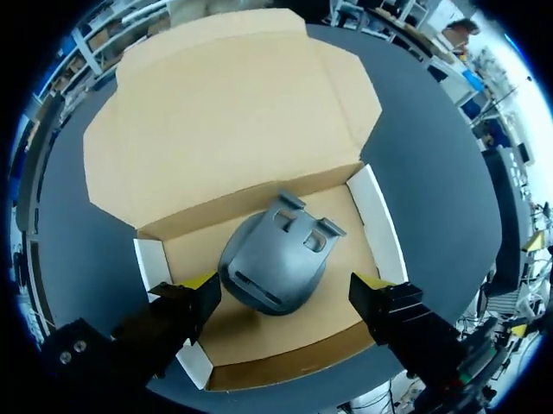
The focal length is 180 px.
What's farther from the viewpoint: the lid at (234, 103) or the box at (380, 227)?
box
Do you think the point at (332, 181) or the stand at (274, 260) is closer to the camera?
stand at (274, 260)
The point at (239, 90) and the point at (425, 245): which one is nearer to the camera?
point at (239, 90)
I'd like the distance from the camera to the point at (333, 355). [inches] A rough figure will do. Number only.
5
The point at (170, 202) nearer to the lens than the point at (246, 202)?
yes
